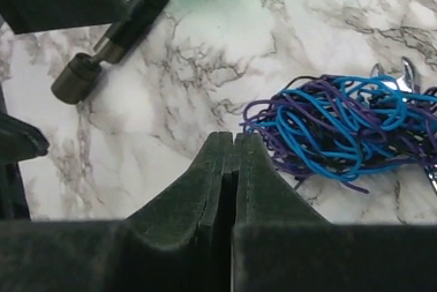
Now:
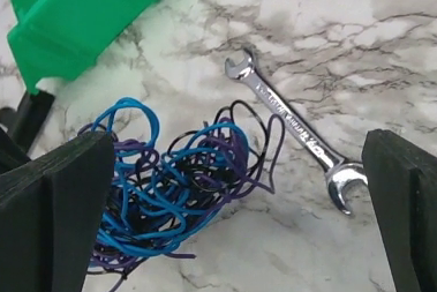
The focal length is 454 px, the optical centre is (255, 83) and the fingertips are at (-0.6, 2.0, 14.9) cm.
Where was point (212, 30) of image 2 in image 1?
[383, 2]
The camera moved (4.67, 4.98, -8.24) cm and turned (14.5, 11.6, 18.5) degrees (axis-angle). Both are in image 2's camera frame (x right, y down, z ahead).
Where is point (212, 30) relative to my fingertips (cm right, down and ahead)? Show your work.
Same point in image 1: (383, 2)
Lens distortion: small
Corrected for the turn = (383, 2) rotated by (-14.5, -11.6, -18.5) degrees = (275, 97)
Parallax in y = 97 - 30 = 67 px
Pixels from centre = 97 - 83 = 14 px
Depth = (focal length * move down - pixels from centre * move ahead) / parallax = (454 * 4.98 - 14 * (-8.24)) / 67 = (2260.92 - (-115.36)) / 67 = 2376.28 / 67 = 35.5 cm
Right of the camera = (x - centre x) * depth / focal length = (212 - 255) * 35.5 / 454 = -3.4 cm
Down from the camera = (y - centre y) * depth / focal length = (30 - 83) * 35.5 / 454 = -4.1 cm
From the fingertips = (right, down, depth) - fingertips = (-3.4, -4.1, 35.5) - (-0.6, 2.0, 14.9) = (-2.8, -6.1, 20.6) cm
Between the fingers? no
